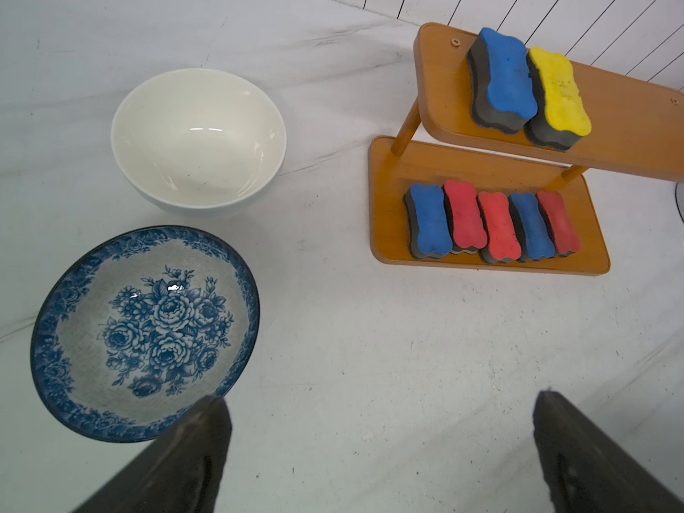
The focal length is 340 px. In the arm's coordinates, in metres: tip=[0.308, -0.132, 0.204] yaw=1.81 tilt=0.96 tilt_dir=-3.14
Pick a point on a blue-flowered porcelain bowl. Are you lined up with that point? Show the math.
Blue-flowered porcelain bowl: at (146, 330)
Spot straight below the gripper: (292, 396)
Offset right in the image ≈ -0.108 m
Offset up in the image ≈ 0.040 m
Image right, in the arm's axes = (cos(yaw), sin(yaw)) = (cos(1.81), sin(1.81)) = (-0.237, 0.972)
Image up, in the arm's axes = (-sin(yaw), cos(yaw)) = (-0.972, -0.237)
Move = offset right × image right + offset up × image up = -0.108 × (-0.237, 0.972) + 0.040 × (-0.972, -0.237) = (-0.013, -0.114) m
Target = tip + move = (0.308, -0.132) + (-0.013, -0.114) = (0.295, -0.246) m
Distance to move = √((-0.013)² + (-0.114)²) = 0.115 m
Lined up (within 0.02 m)? 0.115 ≥ 0.02, so no
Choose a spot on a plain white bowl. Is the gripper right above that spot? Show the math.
Plain white bowl: at (197, 139)
Spot straight below the gripper: (292, 396)
Offset right in the image ≈ -0.106 m
Offset up in the image ≈ 0.197 m
Image right, in the arm's axes = (cos(yaw), sin(yaw)) = (cos(1.81), sin(1.81)) = (-0.237, 0.972)
Image up, in the arm's axes = (-sin(yaw), cos(yaw)) = (-0.972, -0.237)
Move = offset right × image right + offset up × image up = -0.106 × (-0.237, 0.972) + 0.197 × (-0.972, -0.237) = (-0.166, -0.150) m
Target = tip + move = (0.308, -0.132) + (-0.166, -0.150) = (0.142, -0.282) m
Distance to move = √((-0.166)² + (-0.150)²) = 0.224 m
Lined up (within 0.02 m)? 0.224 ≥ 0.02, so no
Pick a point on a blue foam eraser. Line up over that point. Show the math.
Blue foam eraser: at (506, 74)
Spot straight below the gripper: (292, 396)
Offset right in the image ≈ 0.101 m
Offset up in the image ≈ 0.180 m
Image right, in the arm's axes = (cos(yaw), sin(yaw)) = (cos(1.81), sin(1.81)) = (-0.237, 0.972)
Image up, in the arm's axes = (-sin(yaw), cos(yaw)) = (-0.972, -0.237)
Move = offset right × image right + offset up × image up = 0.101 × (-0.237, 0.972) + 0.180 × (-0.972, -0.237) = (-0.199, 0.056) m
Target = tip + move = (0.308, -0.132) + (-0.199, 0.056) = (0.109, -0.076) m
Distance to move = √((-0.199)² + 0.056²) = 0.207 m
Lined up before the move (within 0.02 m)? 0.207 ≥ 0.02, so no
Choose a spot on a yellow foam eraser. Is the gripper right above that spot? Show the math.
Yellow foam eraser: at (557, 92)
Spot straight below the gripper: (292, 396)
Offset right in the image ≈ 0.139 m
Offset up in the image ≈ 0.175 m
Image right, in the arm's axes = (cos(yaw), sin(yaw)) = (cos(1.81), sin(1.81)) = (-0.237, 0.972)
Image up, in the arm's axes = (-sin(yaw), cos(yaw)) = (-0.972, -0.237)
Move = offset right × image right + offset up × image up = 0.139 × (-0.237, 0.972) + 0.175 × (-0.972, -0.237) = (-0.203, 0.094) m
Target = tip + move = (0.308, -0.132) + (-0.203, 0.094) = (0.105, -0.038) m
Distance to move = √((-0.203)² + 0.094²) = 0.224 m
Lined up (within 0.02 m)? 0.224 ≥ 0.02, so no
